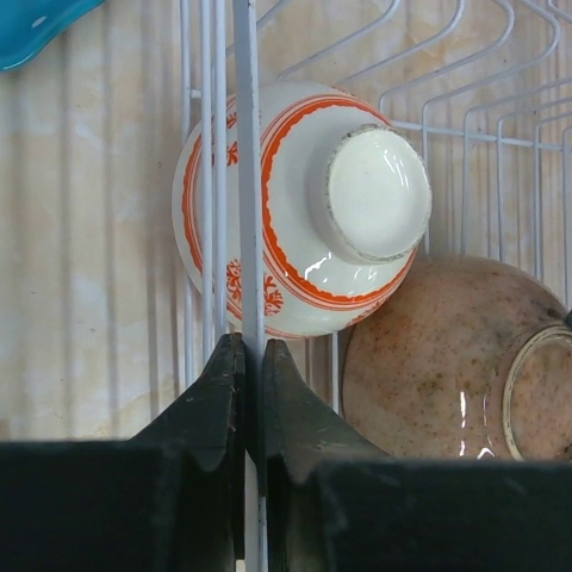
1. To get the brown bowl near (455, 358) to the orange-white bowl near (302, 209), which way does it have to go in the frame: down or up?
up
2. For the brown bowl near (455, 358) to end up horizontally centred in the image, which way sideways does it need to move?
left
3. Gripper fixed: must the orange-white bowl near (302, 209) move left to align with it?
yep
